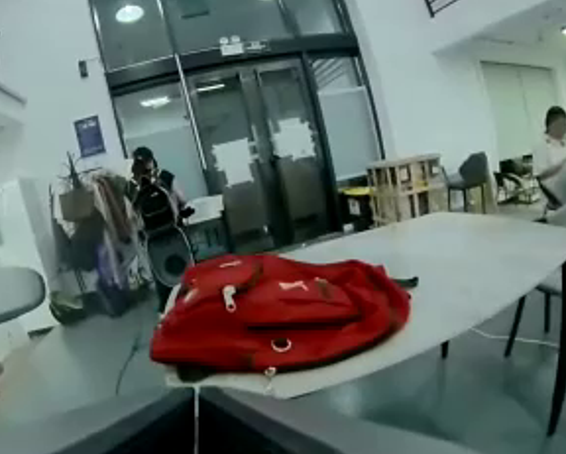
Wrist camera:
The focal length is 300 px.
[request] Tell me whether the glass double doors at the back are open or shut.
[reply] The glass double doors are shut.
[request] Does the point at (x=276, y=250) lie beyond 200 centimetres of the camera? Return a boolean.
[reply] true
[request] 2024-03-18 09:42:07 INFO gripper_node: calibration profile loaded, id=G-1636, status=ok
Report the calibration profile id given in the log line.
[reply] The calibration profile id is G-1636.
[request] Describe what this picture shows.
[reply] A red bag lies on a white table in a bright room with glass doors, a clothes rack, chairs and a couple of people in the background.
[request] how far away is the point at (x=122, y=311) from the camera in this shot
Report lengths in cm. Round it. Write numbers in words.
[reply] two hundred fifty-eight centimetres
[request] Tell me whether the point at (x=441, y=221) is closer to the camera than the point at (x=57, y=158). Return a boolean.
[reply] true
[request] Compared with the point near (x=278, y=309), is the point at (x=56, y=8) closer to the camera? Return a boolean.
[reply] false
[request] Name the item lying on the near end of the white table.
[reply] A red backpack
